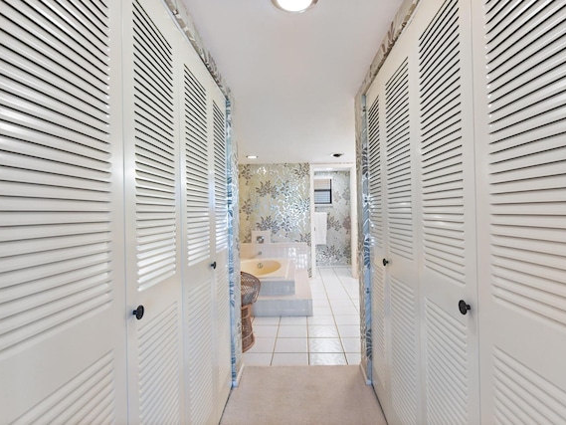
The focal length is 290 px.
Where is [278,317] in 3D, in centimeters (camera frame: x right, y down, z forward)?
(-6, 132, 361)

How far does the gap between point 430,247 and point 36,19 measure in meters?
1.33

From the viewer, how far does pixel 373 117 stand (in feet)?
6.37

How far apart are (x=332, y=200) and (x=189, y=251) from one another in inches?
219

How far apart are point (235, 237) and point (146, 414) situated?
1399 mm

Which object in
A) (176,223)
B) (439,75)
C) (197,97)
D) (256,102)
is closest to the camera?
(439,75)

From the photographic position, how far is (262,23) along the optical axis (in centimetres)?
138

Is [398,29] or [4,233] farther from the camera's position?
[398,29]

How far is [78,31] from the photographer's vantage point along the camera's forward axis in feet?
2.27

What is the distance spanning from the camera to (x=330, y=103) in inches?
94.6

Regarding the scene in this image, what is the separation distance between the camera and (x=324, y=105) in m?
2.44

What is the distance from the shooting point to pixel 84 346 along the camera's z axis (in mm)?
685

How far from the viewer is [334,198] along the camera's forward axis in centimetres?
669

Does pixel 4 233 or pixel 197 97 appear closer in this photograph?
pixel 4 233

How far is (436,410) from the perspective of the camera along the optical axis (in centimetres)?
111

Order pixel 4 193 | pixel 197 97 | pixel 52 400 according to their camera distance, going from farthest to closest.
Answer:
pixel 197 97
pixel 52 400
pixel 4 193

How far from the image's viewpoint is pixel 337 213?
21.9ft

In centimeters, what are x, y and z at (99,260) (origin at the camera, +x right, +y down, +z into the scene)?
(-47, 12, 75)

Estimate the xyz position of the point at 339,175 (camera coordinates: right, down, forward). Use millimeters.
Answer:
(1337, -862, 6657)

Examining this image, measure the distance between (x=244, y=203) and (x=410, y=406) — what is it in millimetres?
4735

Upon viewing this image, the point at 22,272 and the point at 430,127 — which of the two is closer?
the point at 22,272

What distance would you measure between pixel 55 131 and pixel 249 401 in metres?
2.06

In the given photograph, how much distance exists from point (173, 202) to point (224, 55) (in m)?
1.01
